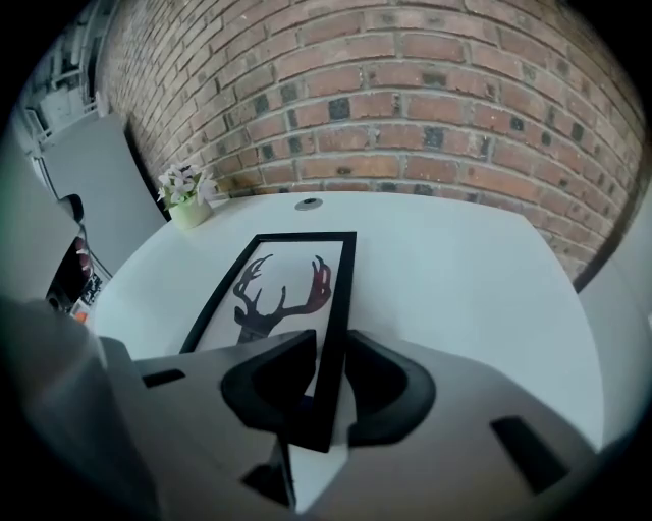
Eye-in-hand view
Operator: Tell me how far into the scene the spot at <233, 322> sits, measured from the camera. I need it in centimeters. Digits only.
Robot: 13.6
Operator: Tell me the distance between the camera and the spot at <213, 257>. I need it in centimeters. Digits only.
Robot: 22.8
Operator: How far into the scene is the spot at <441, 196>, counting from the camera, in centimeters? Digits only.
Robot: 28.6
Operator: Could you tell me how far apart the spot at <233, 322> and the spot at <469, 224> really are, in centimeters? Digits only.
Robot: 36.4
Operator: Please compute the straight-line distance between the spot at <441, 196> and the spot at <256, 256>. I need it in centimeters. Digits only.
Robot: 38.7
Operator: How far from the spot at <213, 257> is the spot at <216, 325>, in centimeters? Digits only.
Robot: 14.2
